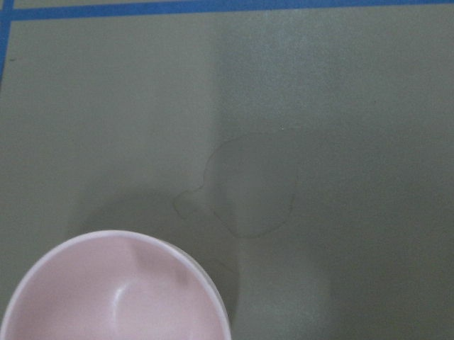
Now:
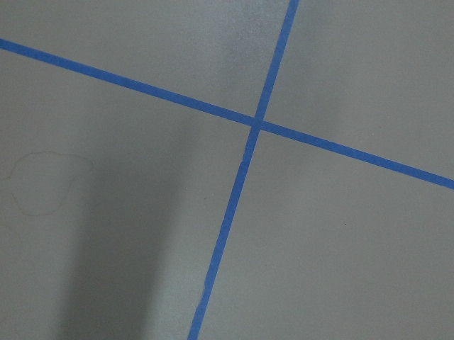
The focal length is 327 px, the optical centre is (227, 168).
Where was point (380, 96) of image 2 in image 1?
out of view
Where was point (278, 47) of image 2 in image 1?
out of view
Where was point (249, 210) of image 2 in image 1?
out of view
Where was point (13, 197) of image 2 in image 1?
[223, 221]
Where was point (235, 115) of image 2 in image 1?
out of view
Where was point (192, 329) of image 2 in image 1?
out of view
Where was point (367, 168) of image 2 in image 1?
out of view
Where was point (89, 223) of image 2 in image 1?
[349, 235]
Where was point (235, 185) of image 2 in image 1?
out of view
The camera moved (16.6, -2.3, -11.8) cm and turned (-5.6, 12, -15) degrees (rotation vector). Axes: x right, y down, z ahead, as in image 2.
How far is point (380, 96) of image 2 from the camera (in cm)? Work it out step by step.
Match in image 1: out of view, so can't triangulate
Depth ≈ 36.7 cm
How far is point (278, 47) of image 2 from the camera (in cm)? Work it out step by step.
Match in image 1: out of view, so can't triangulate
Depth ≈ 36.0 cm
